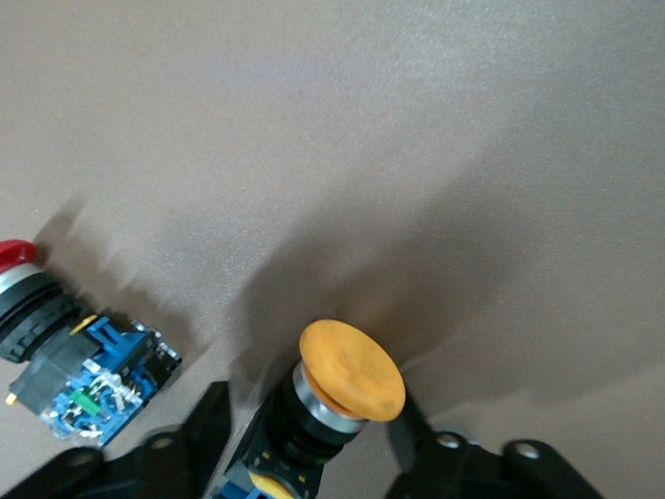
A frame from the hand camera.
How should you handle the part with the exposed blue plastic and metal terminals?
Gently, avoiding the exposed terminals.

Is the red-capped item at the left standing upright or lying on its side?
It is lying on its side.

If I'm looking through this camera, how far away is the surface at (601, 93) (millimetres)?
114 millimetres

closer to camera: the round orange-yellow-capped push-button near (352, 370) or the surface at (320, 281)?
the round orange-yellow-capped push-button near (352, 370)

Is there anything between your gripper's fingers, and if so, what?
Yes, a push-button with a round yellow cap is between the two black fingers.

